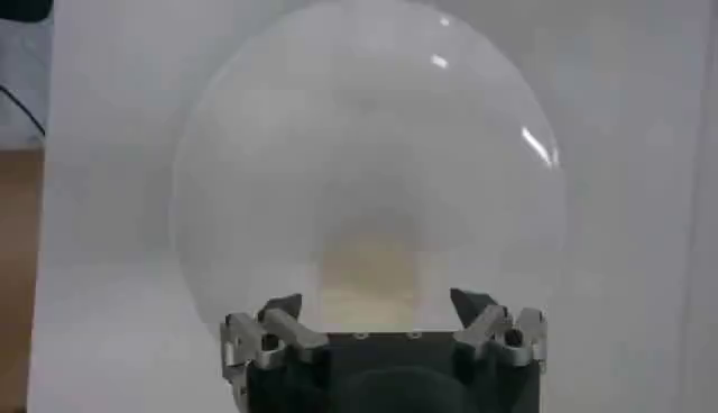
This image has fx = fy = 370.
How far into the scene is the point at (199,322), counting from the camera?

26.8 cm.

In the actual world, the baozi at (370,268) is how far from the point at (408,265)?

3.3 cm.

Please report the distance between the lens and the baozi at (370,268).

29.5 cm.

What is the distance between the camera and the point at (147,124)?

25.5 cm.

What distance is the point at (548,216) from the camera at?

32.1 cm.

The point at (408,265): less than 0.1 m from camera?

Nope.

